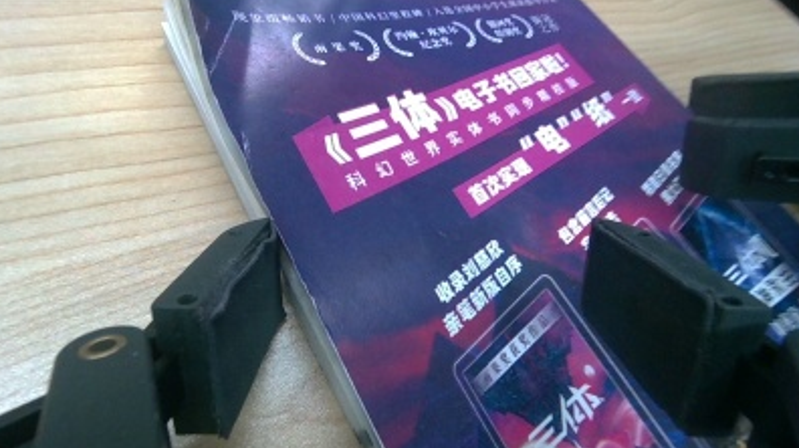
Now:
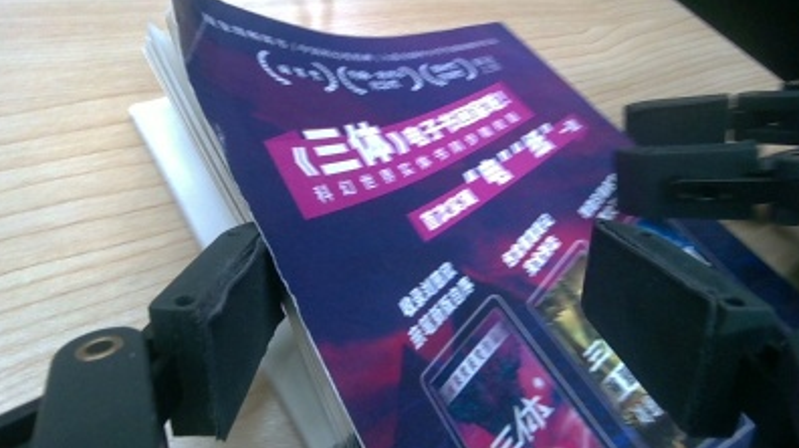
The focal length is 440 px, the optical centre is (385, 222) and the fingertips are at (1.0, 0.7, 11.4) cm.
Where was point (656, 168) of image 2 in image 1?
[738, 142]
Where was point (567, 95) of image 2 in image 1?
[630, 63]
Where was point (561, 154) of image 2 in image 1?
[623, 125]
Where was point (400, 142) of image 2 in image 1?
[450, 107]
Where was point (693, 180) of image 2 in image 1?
[779, 158]
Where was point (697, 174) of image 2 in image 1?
[784, 151]
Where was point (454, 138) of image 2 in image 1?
[509, 101]
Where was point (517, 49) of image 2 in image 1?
[578, 9]
